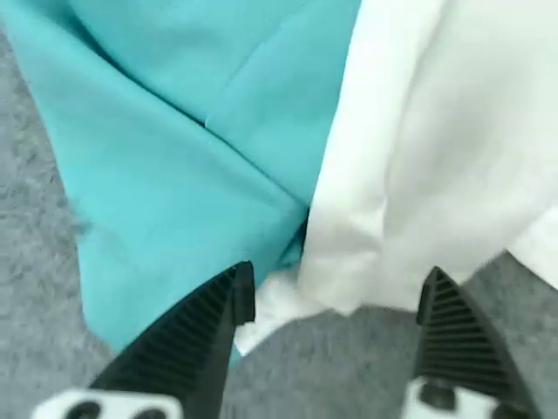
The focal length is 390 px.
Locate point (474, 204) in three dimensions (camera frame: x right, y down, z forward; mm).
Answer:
(69, -2, 139)

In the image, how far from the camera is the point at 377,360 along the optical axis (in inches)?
7.36

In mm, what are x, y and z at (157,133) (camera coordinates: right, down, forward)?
(-42, -27, 137)

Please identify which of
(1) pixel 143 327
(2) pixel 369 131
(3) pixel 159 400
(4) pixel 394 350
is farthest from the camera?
(4) pixel 394 350

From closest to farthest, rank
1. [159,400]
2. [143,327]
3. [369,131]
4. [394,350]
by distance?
[159,400], [369,131], [143,327], [394,350]

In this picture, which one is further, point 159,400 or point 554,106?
point 554,106

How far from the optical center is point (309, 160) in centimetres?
13.3

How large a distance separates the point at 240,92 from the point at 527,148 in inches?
3.93

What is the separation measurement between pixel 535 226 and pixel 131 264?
0.17 meters

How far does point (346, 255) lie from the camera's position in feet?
0.45

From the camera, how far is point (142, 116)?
0.445 ft

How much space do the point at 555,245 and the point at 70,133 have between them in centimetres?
20.8

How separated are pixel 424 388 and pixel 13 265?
0.555 feet

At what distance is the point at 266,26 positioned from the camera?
0.423 ft

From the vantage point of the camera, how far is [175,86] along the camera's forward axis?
13.5 cm

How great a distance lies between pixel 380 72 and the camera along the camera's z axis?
12.1 centimetres

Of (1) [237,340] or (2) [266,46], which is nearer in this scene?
(2) [266,46]

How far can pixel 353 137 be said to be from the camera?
0.409 feet

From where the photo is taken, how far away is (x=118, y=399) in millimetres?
73

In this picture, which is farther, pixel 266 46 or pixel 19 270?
pixel 19 270

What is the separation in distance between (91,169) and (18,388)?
10.8 cm

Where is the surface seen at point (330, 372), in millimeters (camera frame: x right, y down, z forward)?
(25, 76, 186)

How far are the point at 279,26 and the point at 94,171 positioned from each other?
0.09 meters
